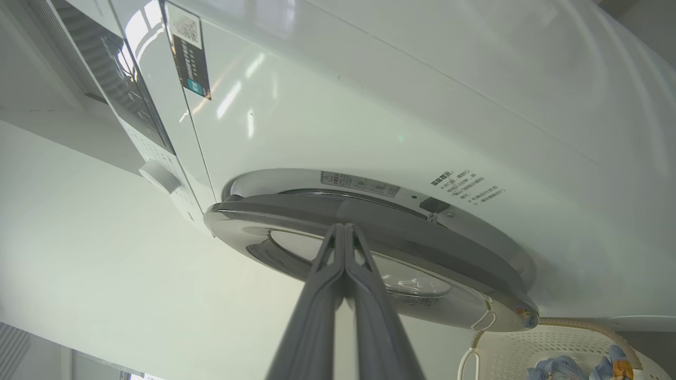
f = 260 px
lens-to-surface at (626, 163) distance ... 139 millimetres
